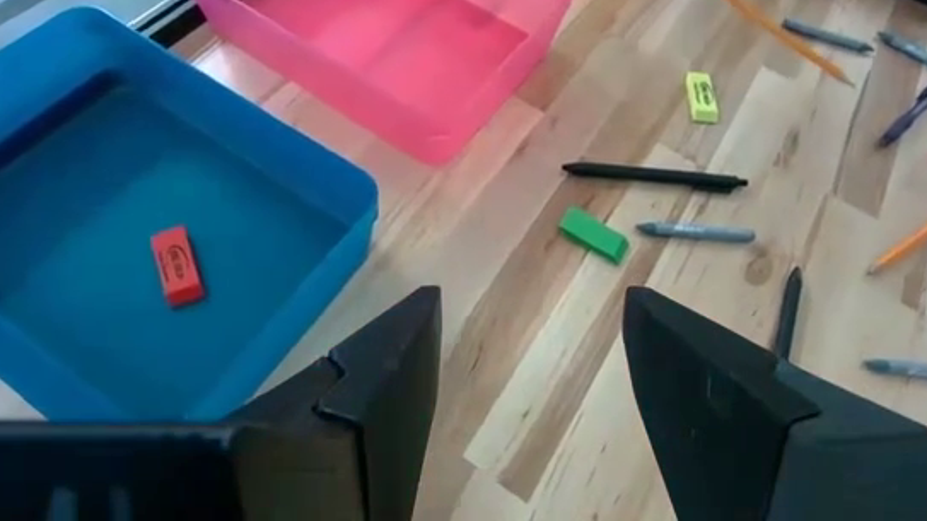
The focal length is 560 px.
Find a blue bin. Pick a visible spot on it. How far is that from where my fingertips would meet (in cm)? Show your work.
Where the fingertips would meet: at (543, 315), depth ≈ 11.0 cm
Blue bin: at (106, 151), depth ≈ 38.6 cm
Forward = object depth − fingertip depth = 38.6 − 11.0 = 27.6 cm
Right of the fingertips ≈ -28.1 cm
Down from the fingertips ≈ -6.6 cm
Total distance = √(forward² + right² + down²) = √(27.6² + (-28.1)² + (-6.6)²) = 39.9 cm
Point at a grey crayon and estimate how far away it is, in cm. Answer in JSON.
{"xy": [885, 366], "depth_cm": 36.8}
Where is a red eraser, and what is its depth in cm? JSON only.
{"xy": [178, 272], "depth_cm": 34.0}
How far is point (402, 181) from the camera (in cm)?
40.2
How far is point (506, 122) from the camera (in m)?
0.438
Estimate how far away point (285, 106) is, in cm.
42.4
